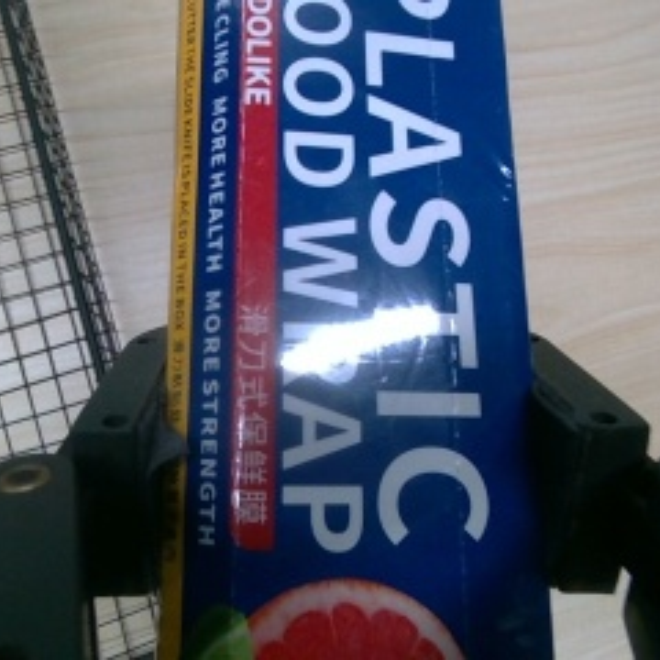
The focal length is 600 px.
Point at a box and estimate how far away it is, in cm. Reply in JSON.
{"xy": [353, 545], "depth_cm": 7.5}
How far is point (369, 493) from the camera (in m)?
0.077
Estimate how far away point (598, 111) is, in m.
0.296
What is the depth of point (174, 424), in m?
0.080
